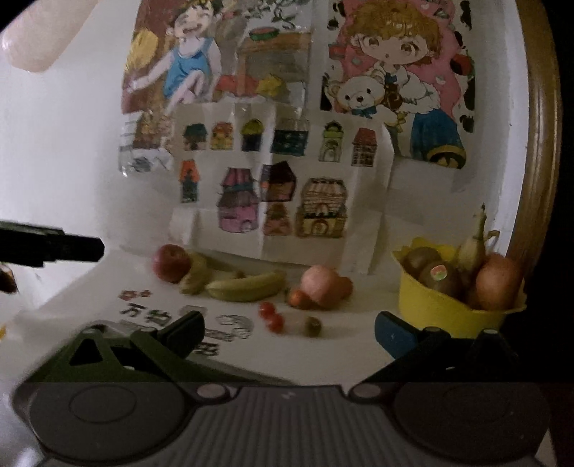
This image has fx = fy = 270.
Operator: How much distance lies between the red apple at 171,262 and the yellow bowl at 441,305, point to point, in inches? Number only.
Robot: 16
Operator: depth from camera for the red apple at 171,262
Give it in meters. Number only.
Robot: 0.42
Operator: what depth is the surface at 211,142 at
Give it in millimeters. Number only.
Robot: 412
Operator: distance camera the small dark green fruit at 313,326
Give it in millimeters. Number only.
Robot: 335
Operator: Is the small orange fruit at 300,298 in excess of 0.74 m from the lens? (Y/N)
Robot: N
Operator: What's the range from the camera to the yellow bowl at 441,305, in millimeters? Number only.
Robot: 253
